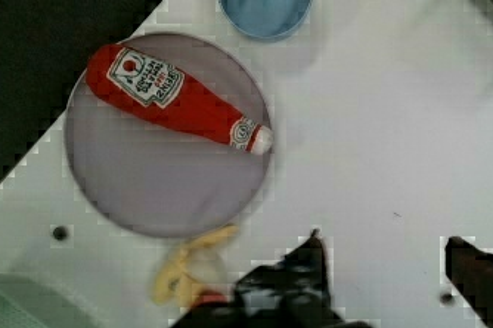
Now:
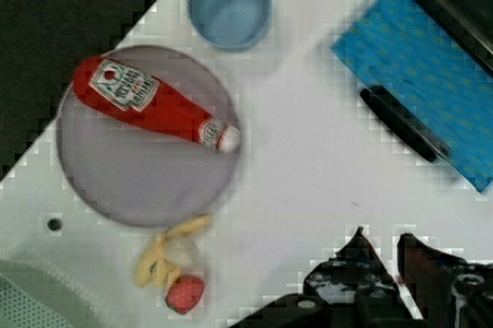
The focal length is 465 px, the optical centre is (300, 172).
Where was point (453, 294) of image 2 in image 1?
on the gripper
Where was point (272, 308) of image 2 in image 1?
on the gripper
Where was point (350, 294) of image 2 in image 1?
on the gripper
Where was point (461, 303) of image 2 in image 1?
on the gripper
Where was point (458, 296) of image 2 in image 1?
on the gripper
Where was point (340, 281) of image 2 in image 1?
on the gripper
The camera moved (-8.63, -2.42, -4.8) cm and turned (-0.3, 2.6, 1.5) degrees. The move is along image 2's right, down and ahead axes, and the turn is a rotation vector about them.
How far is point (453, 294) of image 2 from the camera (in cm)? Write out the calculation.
Match in image 1: it moves with the camera, so can't triangulate
Depth ≈ 13.2 cm
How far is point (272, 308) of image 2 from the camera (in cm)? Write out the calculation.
Match in image 1: it moves with the camera, so can't triangulate
Depth ≈ 10.8 cm
